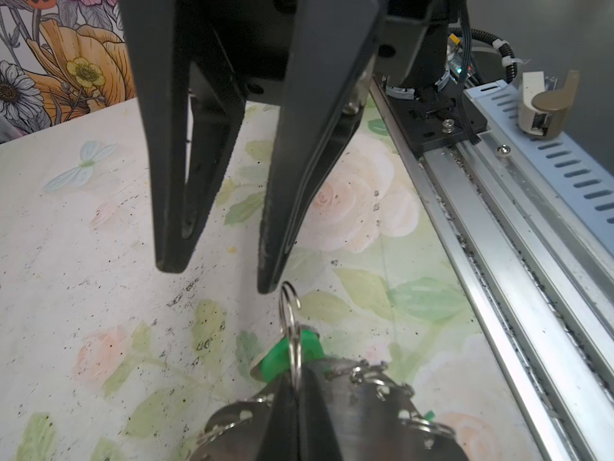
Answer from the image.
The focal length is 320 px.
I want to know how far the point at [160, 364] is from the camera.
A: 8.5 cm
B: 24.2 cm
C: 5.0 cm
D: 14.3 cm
B
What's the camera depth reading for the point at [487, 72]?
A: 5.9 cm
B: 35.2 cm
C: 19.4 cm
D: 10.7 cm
B
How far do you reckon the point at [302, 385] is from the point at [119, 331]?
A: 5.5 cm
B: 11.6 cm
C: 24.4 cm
C
